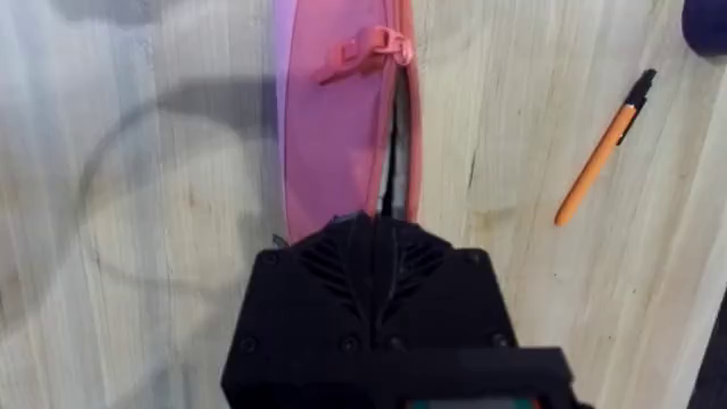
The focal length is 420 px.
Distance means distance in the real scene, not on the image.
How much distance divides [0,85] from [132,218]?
4.14 inches

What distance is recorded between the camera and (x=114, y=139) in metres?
0.267

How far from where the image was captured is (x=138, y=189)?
279mm

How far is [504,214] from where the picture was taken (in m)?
0.351

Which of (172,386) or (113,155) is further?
(172,386)

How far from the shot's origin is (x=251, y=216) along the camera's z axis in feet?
0.991

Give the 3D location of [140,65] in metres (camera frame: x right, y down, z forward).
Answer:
(-0.142, -0.083, 0.259)

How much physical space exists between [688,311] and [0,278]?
1.996ft

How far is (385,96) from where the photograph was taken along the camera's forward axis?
0.212 metres

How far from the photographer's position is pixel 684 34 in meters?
0.340

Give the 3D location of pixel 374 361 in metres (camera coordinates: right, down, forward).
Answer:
(0.001, 0.040, 0.101)

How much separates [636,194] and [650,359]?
0.650ft

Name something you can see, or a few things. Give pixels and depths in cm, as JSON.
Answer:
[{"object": "orange pen", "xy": [601, 148], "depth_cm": 34.8}]

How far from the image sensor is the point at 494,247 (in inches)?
14.08

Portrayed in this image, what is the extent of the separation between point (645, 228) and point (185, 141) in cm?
40.5

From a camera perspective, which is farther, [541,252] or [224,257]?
[541,252]

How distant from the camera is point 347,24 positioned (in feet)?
0.709

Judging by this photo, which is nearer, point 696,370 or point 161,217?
point 161,217
